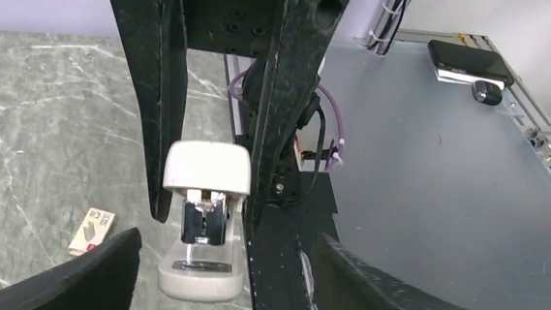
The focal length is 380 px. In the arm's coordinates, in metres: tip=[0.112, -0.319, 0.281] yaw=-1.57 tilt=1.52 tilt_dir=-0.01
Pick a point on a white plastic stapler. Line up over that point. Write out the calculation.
White plastic stapler: at (204, 224)
Where the gripper would land: (224, 241)
Gap right in the picture: about -0.008 m
Gap up in the picture: about -0.008 m (as if seen from straight overhead; perspective puts the point's pixel above the landing spot)
Picture right, in the arm's axes = (cos(yaw), sin(yaw)) = (cos(-1.57), sin(-1.57)) = (0.001, -1.000)
Picture up, in the arm's axes = (-sin(yaw), cos(yaw)) = (1.000, 0.001)
Move = gap right * picture right + gap up * picture up = -0.008 * (0.001, -1.000) + (-0.008) * (1.000, 0.001) = (-0.008, 0.008) m
Goal = tip + move = (0.112, -0.319) + (-0.008, 0.008) = (0.104, -0.311) m
Distance to move = sqrt((-0.008)^2 + 0.008^2) = 0.011 m
Lined up before the move (within 0.02 m)? 0.011 < 0.02, so yes
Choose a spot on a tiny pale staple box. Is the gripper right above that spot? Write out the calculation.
Tiny pale staple box: at (91, 232)
Where the gripper would land: (224, 241)
Gap right in the picture: about -0.134 m
Gap up in the picture: about 0.140 m
Picture right, in the arm's axes = (cos(yaw), sin(yaw)) = (cos(-1.57), sin(-1.57)) = (0.001, -1.000)
Picture up, in the arm's axes = (-sin(yaw), cos(yaw)) = (1.000, 0.001)
Move = gap right * picture right + gap up * picture up = -0.134 * (0.001, -1.000) + 0.140 * (1.000, 0.001) = (0.140, 0.134) m
Goal = tip + move = (0.112, -0.319) + (0.140, 0.134) = (0.252, -0.185) m
Distance to move = sqrt(0.140^2 + 0.134^2) = 0.194 m
Lined up (within 0.02 m)? 0.194 >= 0.02, so no
